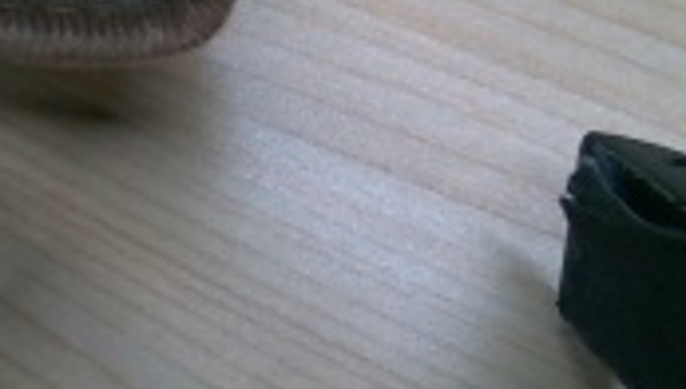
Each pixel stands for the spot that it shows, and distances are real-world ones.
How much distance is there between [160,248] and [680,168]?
0.071 m

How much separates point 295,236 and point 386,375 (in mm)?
23

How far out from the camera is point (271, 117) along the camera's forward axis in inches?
5.36

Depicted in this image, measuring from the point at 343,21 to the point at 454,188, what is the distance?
33mm

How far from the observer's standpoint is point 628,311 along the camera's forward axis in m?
0.092

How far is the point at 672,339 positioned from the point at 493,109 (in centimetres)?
6.1

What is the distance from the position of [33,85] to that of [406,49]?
0.200 feet

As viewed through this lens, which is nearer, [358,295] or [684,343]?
[684,343]

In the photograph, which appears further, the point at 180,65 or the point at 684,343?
the point at 180,65

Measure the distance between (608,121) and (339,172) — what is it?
4.2 centimetres

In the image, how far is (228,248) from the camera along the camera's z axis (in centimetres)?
12.9

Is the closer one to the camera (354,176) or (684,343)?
(684,343)

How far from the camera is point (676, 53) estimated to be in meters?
0.145

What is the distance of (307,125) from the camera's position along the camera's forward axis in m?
0.136

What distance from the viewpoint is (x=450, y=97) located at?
140 millimetres

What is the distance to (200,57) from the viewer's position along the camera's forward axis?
138mm

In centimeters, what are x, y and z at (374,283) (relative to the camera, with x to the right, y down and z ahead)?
(0.4, 1.3, 12.9)

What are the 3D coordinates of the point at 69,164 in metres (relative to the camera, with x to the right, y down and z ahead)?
(-0.043, -0.005, 0.130)

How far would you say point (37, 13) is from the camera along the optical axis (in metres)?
0.120

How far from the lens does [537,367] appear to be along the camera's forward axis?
0.128 metres

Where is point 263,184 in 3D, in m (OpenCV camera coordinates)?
(-0.012, -0.002, 0.132)
